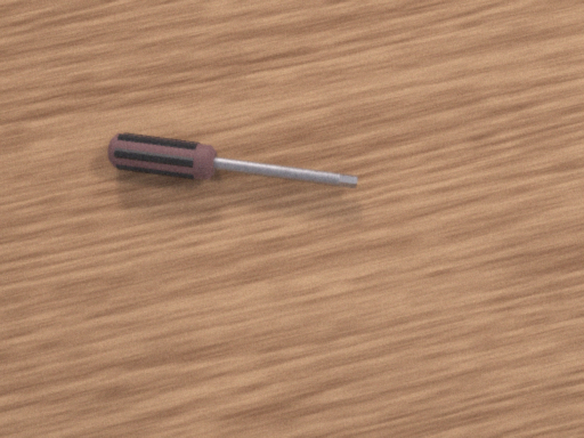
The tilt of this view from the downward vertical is 10°.
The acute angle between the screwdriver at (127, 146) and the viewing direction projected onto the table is 83°.
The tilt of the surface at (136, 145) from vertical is 83°.
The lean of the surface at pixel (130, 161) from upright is 39°.
